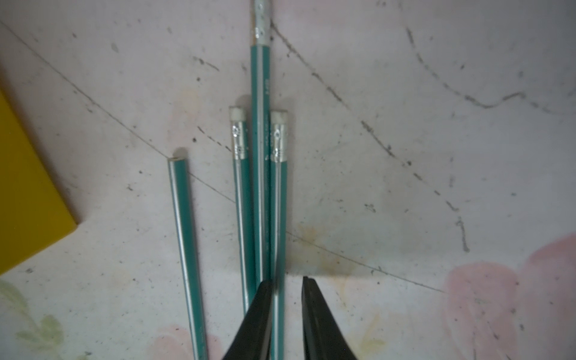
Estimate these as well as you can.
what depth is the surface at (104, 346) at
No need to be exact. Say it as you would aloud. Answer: Five inches.
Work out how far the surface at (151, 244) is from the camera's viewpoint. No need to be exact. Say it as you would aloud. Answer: Four inches.
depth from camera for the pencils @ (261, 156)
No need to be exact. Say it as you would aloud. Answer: Three inches.
